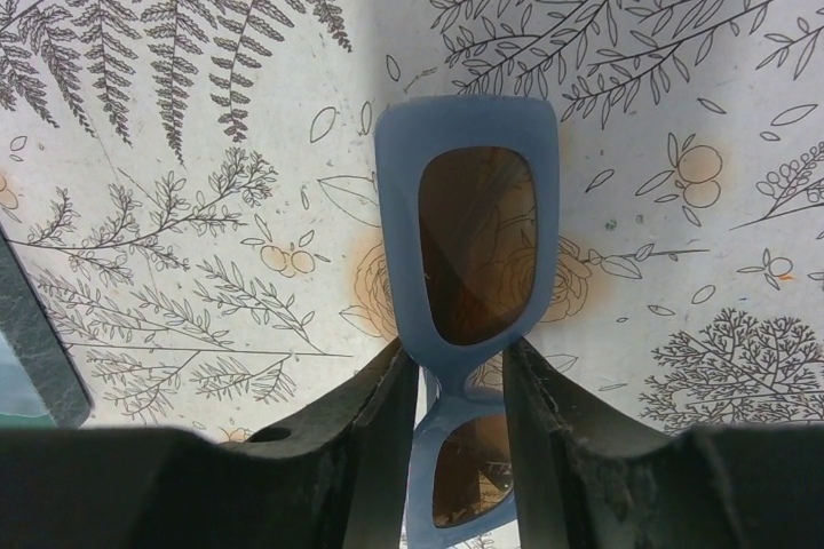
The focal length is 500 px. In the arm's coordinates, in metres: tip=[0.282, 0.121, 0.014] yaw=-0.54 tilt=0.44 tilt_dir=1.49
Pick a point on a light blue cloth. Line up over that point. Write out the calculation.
Light blue cloth: pixel (4, 394)
Spot straight below the gripper: (459, 340)
Offset right in the image ≈ -0.216 m
Offset up in the image ≈ -0.062 m
Image right, in the arm's axes = (cos(yaw), sin(yaw)) = (cos(-0.54), sin(-0.54)) = (0.858, -0.514)
Image up, in the arm's axes = (-sin(yaw), cos(yaw)) = (0.514, 0.858)
Move = offset right * image right + offset up * image up = -0.216 * (0.858, -0.514) + (-0.062) * (0.514, 0.858) = (-0.217, 0.058) m
Goal = tip + move = (0.282, 0.121) + (-0.217, 0.058) = (0.065, 0.179) m
Distance to move = sqrt((-0.217)^2 + 0.058^2) = 0.225 m
Lined up to begin with (within 0.02 m)? 0.225 >= 0.02, so no
